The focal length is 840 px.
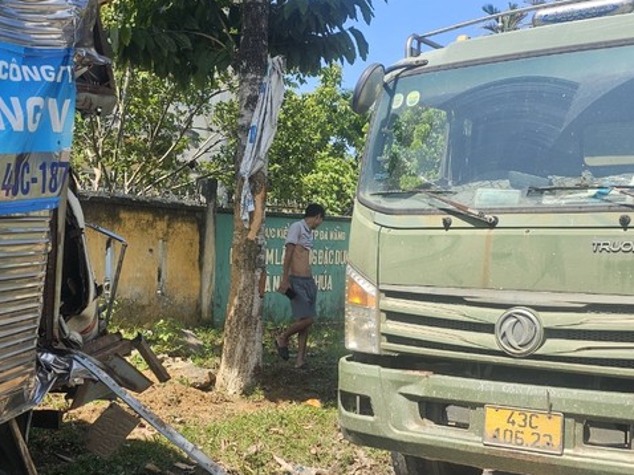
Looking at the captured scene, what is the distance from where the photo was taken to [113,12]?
8.34 metres

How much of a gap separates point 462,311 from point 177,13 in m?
4.27

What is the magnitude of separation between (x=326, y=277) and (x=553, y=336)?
8.73 m

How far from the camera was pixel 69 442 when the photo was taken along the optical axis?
17.9ft

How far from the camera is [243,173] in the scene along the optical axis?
22.6ft

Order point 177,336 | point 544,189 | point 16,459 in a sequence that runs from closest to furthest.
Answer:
point 16,459, point 544,189, point 177,336

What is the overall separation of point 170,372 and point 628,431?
468 centimetres

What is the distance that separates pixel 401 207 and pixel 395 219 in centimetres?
7

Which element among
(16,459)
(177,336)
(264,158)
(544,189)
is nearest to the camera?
(16,459)

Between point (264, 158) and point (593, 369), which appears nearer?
point (593, 369)

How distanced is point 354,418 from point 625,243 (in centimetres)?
159

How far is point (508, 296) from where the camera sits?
4044 mm

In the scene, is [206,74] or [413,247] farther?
[206,74]

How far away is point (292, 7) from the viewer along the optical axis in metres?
7.22

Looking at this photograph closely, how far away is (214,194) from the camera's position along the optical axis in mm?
10325

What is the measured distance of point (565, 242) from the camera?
13.0 ft

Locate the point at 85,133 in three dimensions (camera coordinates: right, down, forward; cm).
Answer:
(-354, -159, 1277)

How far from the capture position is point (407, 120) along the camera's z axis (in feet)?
15.7

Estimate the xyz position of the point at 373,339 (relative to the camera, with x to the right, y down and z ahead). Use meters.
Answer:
(0.29, 0.53, 4.41)

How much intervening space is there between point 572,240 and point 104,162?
1008 cm

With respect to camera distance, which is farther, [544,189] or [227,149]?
[227,149]

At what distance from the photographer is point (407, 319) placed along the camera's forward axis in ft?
14.2

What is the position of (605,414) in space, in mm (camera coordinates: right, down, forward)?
(1256, 775, 3748)
